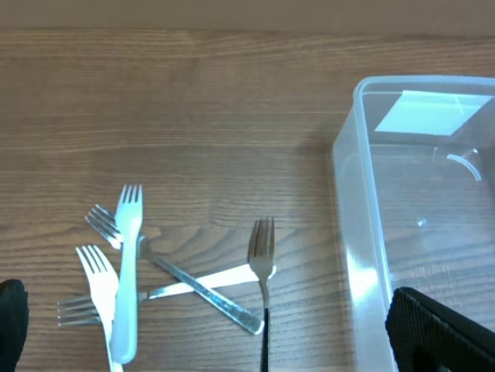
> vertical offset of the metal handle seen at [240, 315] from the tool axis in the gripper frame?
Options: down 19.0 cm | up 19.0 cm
down 19.0 cm
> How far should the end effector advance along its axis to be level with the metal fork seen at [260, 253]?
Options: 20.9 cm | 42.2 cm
20.9 cm
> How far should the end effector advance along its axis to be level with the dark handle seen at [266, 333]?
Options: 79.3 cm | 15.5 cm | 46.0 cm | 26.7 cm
15.5 cm
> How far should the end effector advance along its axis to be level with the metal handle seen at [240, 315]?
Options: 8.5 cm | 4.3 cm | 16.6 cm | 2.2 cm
16.6 cm
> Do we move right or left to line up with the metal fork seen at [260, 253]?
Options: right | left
right
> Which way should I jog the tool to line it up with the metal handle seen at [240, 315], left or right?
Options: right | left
right
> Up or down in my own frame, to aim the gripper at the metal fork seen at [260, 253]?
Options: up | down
down
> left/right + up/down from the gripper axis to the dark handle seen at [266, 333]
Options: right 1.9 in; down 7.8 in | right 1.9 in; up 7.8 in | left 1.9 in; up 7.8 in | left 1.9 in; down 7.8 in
right 1.9 in; down 7.8 in
